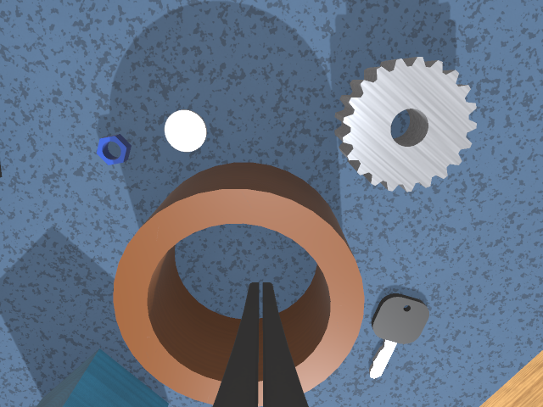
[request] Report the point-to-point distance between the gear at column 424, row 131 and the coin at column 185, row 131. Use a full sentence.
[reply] A straight line from the gear at column 424, row 131 to the coin at column 185, row 131 would be 0.108 meters long.
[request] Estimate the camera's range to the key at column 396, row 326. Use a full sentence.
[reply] The camera's distance to the key at column 396, row 326 comes out to 0.216 meters.
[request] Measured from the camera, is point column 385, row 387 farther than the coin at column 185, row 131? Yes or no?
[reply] yes
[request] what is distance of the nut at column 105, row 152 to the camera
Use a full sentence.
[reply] The estimated depth of the nut at column 105, row 152 from the camera is 0.186 meters.
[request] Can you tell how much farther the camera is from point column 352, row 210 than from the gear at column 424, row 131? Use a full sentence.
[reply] The distance from the camera to point column 352, row 210 minus the distance to the gear at column 424, row 131 comes out to 0.032 meters.
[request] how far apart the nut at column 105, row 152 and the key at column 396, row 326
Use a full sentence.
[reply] The nut at column 105, row 152 and the key at column 396, row 326 sit about 0.178 meters from each other.
